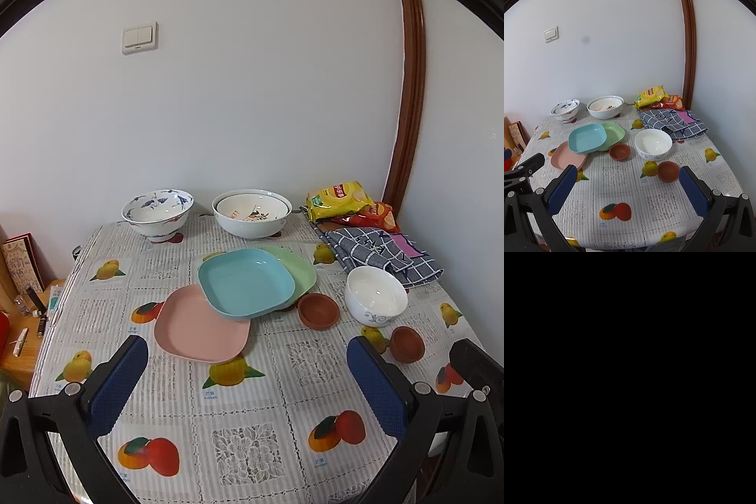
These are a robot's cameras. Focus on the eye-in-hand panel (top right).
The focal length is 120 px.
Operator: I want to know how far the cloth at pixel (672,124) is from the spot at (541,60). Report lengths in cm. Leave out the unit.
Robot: 82.4
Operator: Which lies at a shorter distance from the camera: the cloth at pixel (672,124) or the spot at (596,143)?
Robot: spot at (596,143)
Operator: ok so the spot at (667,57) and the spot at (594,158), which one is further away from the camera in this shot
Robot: spot at (667,57)
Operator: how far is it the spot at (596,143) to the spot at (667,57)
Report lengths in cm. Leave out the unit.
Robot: 63.7
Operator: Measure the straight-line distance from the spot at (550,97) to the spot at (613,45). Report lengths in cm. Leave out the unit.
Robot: 50.2
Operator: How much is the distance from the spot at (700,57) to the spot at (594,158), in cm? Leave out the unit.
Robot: 77.4
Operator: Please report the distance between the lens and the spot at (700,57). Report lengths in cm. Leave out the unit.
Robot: 53.3
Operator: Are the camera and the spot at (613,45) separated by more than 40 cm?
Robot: yes
